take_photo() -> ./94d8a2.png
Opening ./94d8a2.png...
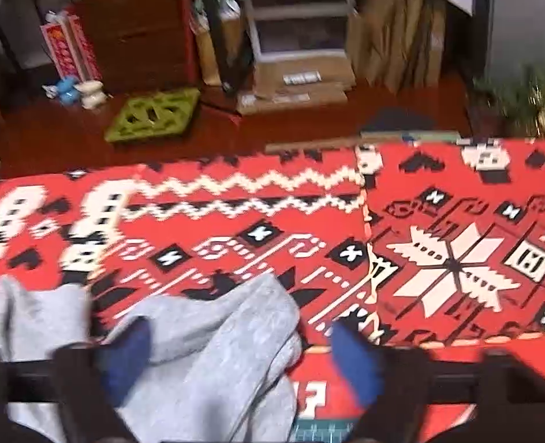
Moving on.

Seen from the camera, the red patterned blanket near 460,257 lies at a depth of 0.32 m.
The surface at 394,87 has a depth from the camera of 1.61 m.
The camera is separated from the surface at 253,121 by 1.56 m.
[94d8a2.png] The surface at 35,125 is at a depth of 1.90 m.
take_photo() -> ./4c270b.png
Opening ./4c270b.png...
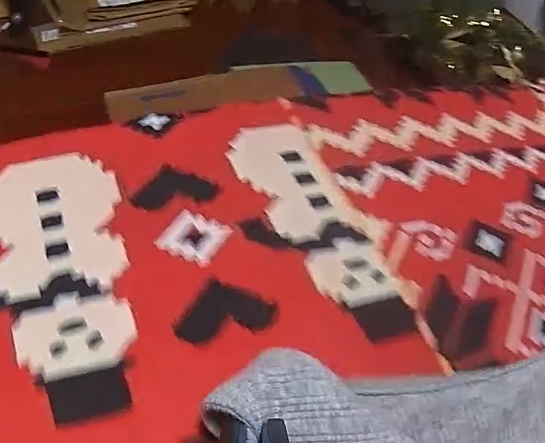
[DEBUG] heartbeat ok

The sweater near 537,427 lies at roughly 0.19 m from the camera.
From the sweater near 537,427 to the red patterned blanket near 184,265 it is 0.17 m.
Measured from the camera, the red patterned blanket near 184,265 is 0.24 m away.
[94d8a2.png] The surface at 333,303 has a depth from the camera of 0.31 m.
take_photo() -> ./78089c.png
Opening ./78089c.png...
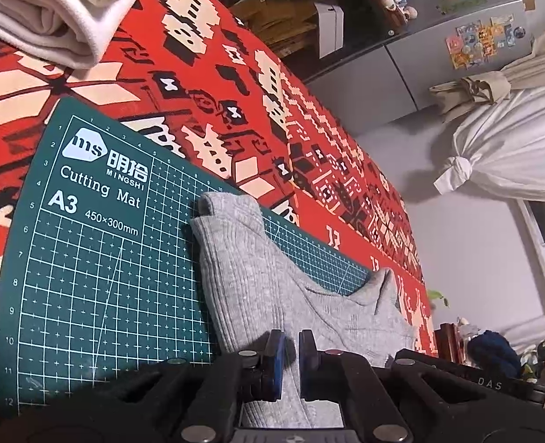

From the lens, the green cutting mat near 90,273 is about 0.12 m away.
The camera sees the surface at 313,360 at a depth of 0.10 m.
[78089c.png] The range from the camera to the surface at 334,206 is 0.37 m.
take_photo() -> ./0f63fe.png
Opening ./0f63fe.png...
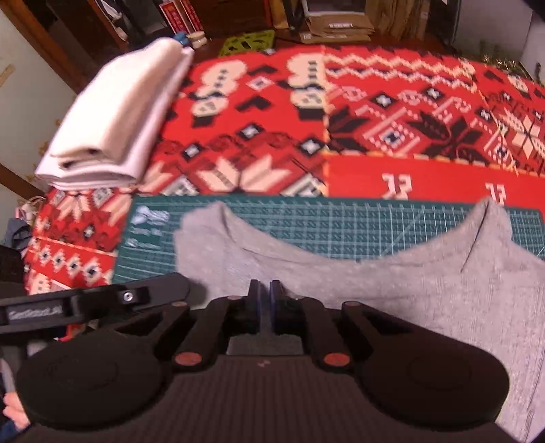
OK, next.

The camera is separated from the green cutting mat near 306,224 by 0.21 m.
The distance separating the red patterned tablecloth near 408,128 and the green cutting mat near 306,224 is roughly 0.16 m.
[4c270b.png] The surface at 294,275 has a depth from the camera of 0.25 m.
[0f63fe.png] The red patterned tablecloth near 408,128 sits 0.22 m from the camera.
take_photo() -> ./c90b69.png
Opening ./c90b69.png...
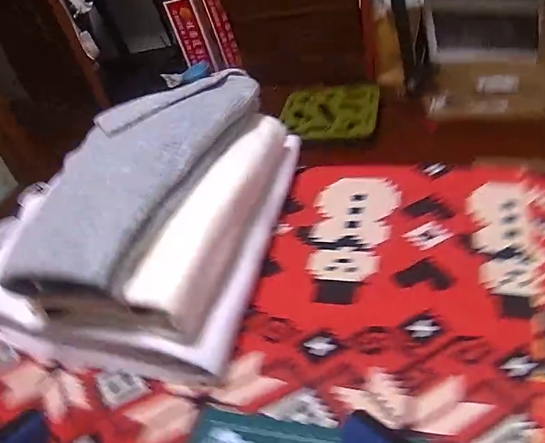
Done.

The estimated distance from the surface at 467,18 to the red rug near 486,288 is 1.74 m.
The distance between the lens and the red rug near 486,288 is 0.35 m.
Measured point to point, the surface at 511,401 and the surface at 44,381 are 0.35 m apart.
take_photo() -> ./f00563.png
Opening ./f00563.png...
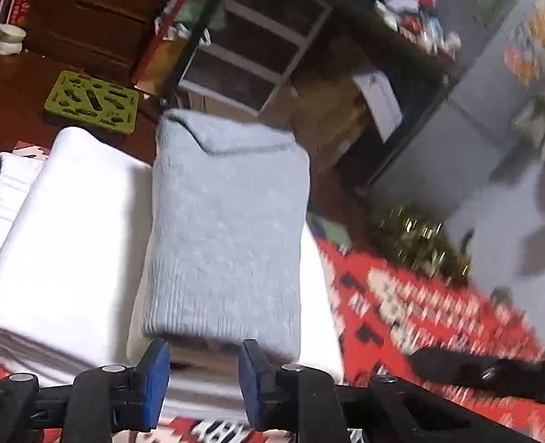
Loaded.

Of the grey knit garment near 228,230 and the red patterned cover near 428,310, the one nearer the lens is the grey knit garment.
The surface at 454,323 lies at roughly 0.58 m from the camera.
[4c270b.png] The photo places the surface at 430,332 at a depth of 0.24 m.
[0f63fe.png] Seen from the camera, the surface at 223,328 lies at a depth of 0.07 m.
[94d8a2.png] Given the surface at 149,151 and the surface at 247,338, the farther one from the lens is the surface at 149,151.
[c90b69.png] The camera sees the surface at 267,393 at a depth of 0.32 m.
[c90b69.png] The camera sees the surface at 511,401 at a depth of 0.28 m.
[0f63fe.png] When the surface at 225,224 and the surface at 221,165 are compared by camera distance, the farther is the surface at 221,165.
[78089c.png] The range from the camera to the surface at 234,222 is 0.17 m.
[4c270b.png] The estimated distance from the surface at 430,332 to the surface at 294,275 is 0.07 m.
